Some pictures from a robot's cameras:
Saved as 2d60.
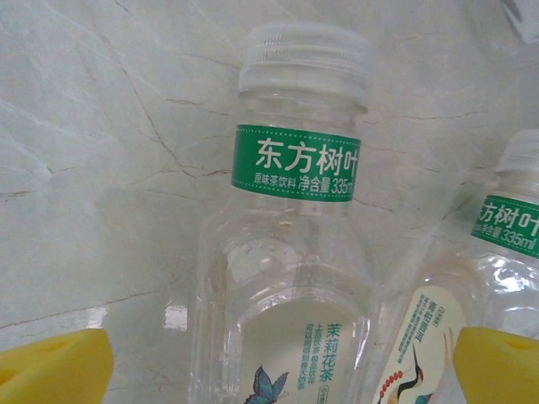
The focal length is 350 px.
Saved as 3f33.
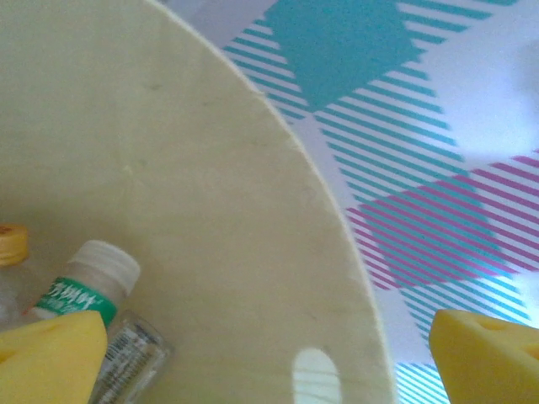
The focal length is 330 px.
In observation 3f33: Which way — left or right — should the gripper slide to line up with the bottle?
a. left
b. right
a
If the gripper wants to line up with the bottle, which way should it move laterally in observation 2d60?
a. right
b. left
a
